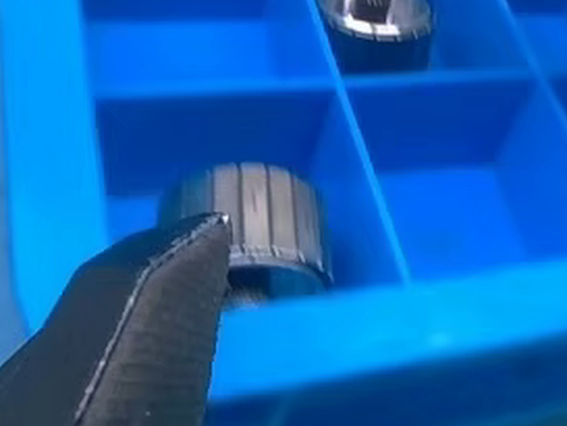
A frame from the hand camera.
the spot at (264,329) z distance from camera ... 12.1 centimetres
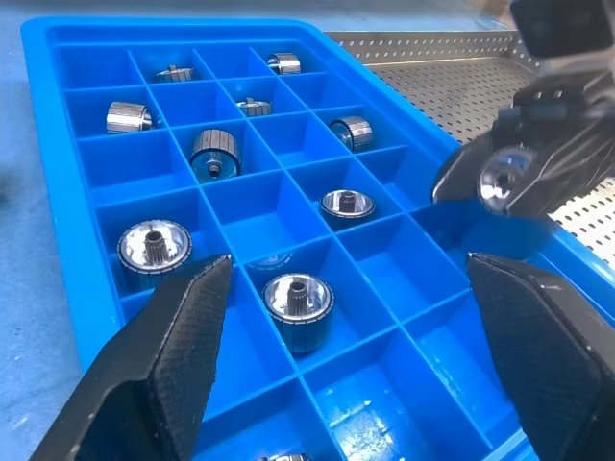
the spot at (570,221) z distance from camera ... 31.4 centimetres
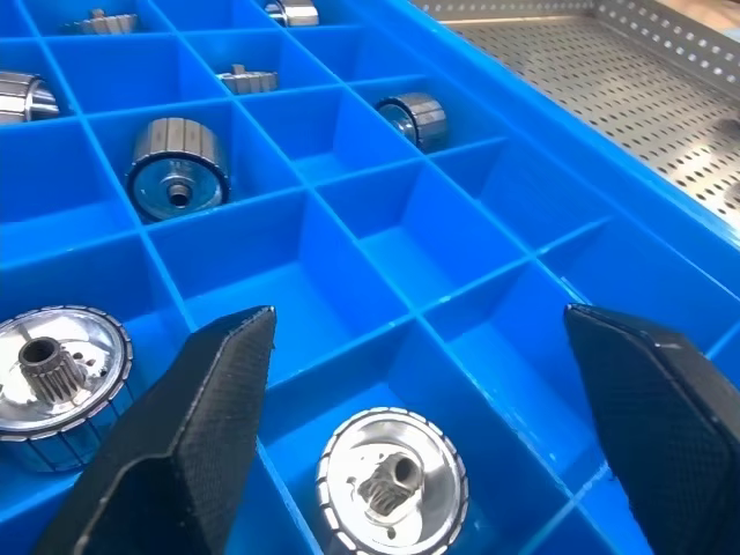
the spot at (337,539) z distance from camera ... 9.8 centimetres
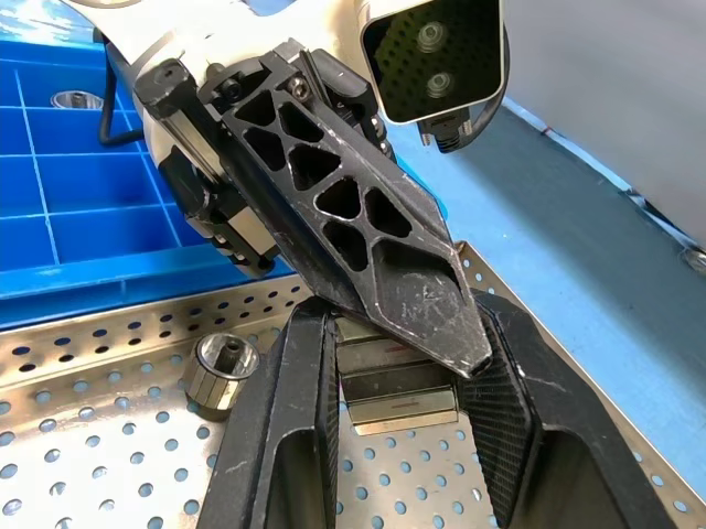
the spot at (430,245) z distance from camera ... 7.8 centimetres
